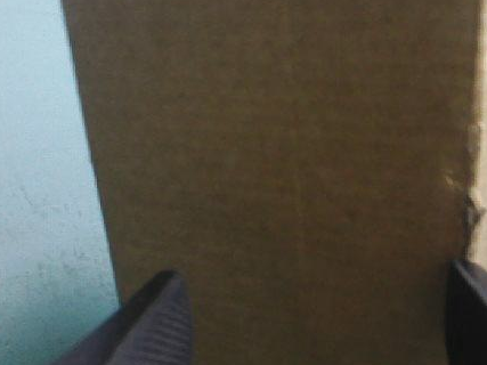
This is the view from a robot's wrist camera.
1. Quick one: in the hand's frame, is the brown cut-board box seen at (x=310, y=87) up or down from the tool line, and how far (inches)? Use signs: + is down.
-2
